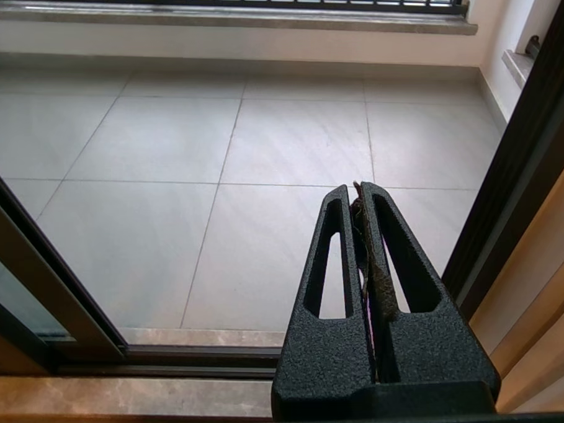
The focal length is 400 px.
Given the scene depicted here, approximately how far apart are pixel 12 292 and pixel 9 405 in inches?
12.23

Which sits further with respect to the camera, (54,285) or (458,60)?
(458,60)

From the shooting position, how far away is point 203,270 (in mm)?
1279

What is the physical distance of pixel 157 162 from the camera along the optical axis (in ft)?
5.34

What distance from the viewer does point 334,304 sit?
1.16m

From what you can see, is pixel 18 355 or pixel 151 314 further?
pixel 151 314

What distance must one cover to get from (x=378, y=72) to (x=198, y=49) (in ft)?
2.96

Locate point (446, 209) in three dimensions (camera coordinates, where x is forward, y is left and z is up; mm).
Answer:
(1383, -591, 7)

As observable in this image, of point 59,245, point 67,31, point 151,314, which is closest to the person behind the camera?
point 151,314

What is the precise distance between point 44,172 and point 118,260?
1.886ft

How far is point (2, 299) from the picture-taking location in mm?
923

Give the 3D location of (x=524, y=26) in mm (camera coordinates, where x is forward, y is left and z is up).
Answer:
(1500, -975, 745)

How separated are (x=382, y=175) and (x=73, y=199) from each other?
114.3 centimetres

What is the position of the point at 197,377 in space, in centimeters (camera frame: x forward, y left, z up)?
(101.0, 20.7, -41.1)

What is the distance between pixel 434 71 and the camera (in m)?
1.95

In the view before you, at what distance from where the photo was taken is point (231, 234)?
136.8 centimetres

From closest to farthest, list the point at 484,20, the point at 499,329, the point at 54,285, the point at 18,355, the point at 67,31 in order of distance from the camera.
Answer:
the point at 499,329 < the point at 54,285 < the point at 18,355 < the point at 484,20 < the point at 67,31

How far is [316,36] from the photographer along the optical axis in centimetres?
189.0

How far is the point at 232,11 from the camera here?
1884 mm

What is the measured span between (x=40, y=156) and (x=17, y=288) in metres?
0.97

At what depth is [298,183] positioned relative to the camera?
1511 millimetres

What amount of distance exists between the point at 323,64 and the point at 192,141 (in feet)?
2.56

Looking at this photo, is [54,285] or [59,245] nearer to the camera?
[54,285]
